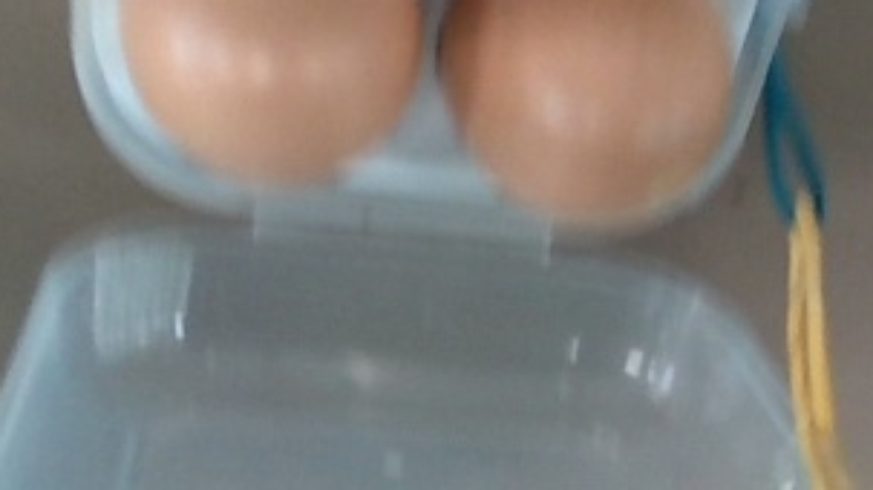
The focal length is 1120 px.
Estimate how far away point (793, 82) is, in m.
0.209
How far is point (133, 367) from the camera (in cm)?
20.6
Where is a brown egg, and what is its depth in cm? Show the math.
Pixel: (275, 18)
Edge pixels: (122, 30), (422, 30)
Size in the image = 422 - 122 = 300 px
True size ≈ 4.0 cm
Depth = focal length × true size / size in the image = 1120 × 4.0 / 300 = 14.9 cm
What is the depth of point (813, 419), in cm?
18.9
